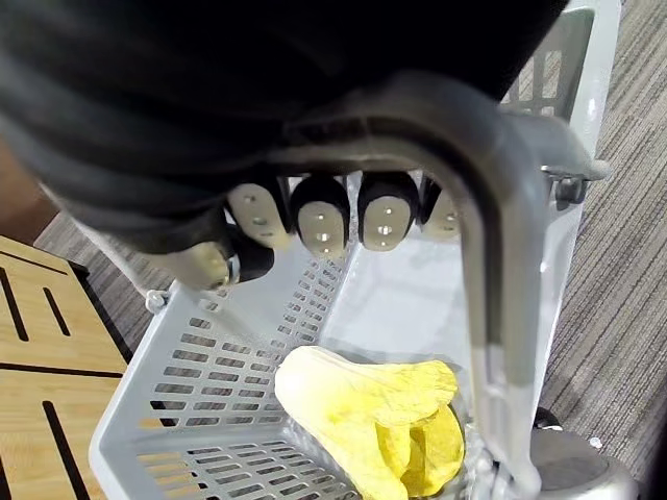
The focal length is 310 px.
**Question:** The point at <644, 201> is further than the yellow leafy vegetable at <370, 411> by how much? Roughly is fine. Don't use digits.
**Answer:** Twenty-seven centimetres.

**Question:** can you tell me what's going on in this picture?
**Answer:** a robot hand with black and pale fingertips is held over a plastic basket that has a leafy-looking item in it.

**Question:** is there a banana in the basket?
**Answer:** no, there's no banana in it.

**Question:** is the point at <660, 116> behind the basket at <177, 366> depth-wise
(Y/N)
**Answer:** Y.

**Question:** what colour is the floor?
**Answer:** the floor is a streaky grey.

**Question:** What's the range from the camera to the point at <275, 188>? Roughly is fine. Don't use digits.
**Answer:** Eight centimetres.

